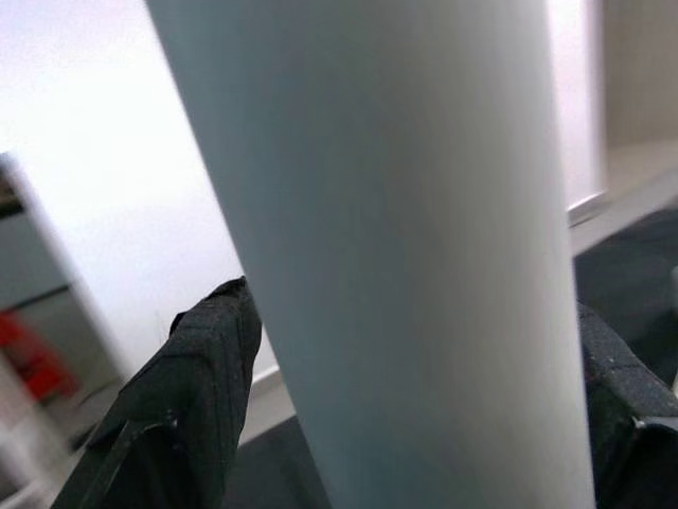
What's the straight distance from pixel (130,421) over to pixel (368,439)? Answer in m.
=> Around 0.033 meters.
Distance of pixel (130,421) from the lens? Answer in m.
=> Around 0.060 meters.
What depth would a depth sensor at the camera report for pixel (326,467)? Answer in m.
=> Around 0.067 meters.
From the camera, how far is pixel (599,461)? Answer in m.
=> Around 0.064 meters.
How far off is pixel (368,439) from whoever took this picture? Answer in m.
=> Around 0.060 meters.
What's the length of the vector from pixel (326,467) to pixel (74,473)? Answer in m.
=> Around 0.035 meters.
